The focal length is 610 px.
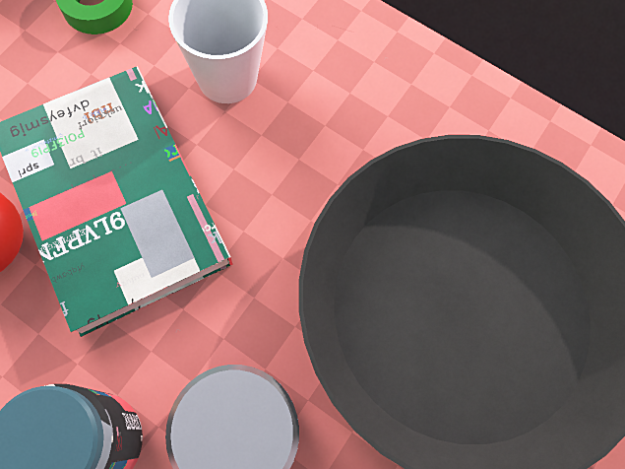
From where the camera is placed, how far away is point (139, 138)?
457 millimetres

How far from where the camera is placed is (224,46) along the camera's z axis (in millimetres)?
499

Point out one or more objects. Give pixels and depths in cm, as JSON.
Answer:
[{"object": "jar", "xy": [63, 435], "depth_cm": 31.3}, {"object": "can", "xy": [232, 427], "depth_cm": 38.5}, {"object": "pan", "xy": [486, 315], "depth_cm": 44.7}]

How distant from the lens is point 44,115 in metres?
0.46

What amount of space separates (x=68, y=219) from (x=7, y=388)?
12.5cm

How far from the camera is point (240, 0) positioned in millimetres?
452

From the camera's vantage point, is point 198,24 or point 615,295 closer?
point 615,295

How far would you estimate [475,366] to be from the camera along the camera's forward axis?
43.5cm

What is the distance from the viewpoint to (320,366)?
1.289ft

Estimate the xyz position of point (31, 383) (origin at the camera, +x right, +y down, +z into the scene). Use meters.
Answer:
(-0.196, 0.104, 0.420)

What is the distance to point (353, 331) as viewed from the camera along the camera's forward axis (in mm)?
439

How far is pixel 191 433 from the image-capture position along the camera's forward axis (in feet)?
1.25

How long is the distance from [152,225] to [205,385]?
0.12 metres

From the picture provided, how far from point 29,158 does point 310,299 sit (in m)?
0.24

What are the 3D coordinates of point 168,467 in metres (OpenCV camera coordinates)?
(-0.097, 0.156, 0.408)

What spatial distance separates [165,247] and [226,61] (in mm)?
138
